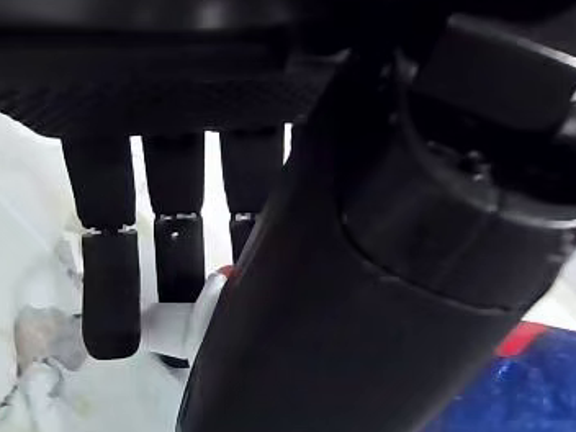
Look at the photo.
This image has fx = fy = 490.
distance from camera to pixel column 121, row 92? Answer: 7.5 centimeters.
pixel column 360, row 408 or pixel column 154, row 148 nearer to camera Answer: Pixel column 360, row 408.
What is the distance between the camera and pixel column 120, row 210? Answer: 13.3 centimeters.
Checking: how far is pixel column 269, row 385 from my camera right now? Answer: 6.8 centimeters.
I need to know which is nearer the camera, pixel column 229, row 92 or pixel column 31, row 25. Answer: Pixel column 31, row 25.
